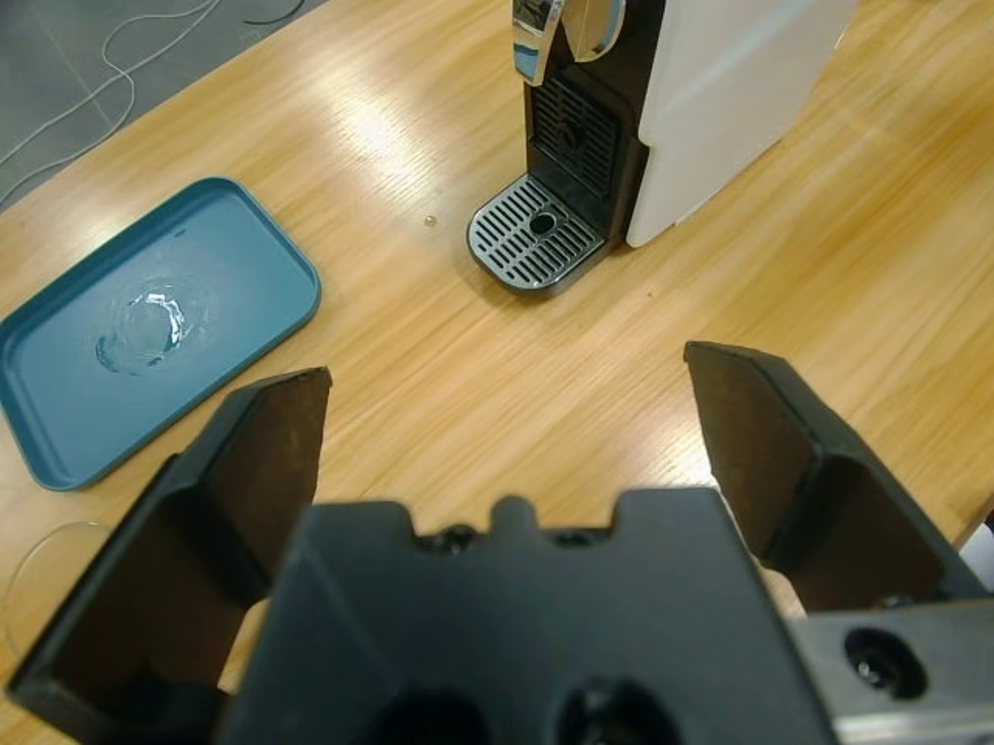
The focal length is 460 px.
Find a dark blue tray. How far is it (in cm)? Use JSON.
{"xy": [188, 295], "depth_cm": 35.5}
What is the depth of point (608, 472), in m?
0.297
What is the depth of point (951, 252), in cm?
32.9
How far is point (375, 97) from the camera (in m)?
0.409
